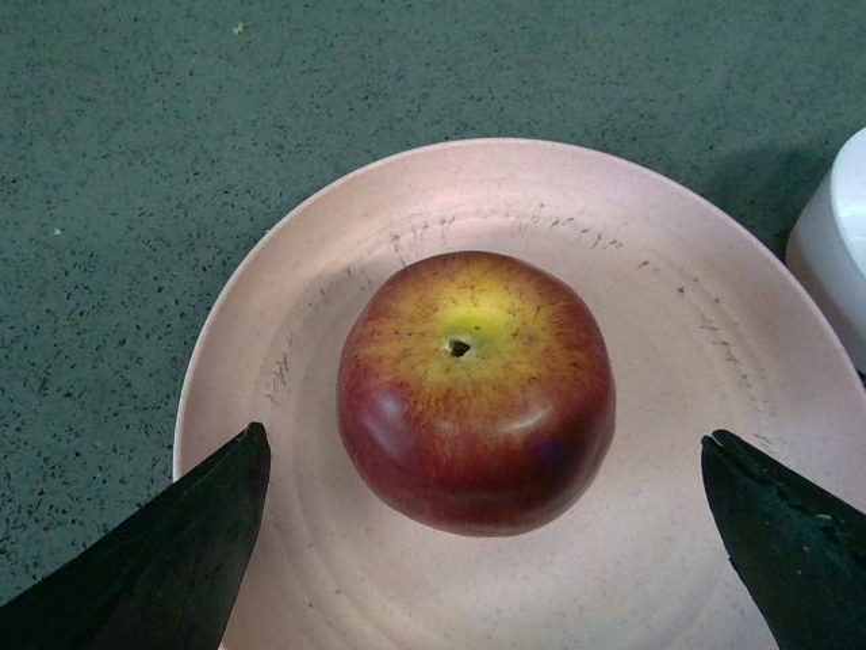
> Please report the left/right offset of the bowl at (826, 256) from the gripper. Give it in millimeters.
right 137 mm
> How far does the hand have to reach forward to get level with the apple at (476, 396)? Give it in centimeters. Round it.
2 cm
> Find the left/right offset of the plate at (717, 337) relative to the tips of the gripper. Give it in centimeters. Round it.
right 10 cm
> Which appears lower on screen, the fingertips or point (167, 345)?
the fingertips
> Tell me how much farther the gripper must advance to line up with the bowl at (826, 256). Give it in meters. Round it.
0.11 m
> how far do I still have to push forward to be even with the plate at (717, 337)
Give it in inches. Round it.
4 in
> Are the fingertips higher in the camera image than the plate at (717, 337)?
no
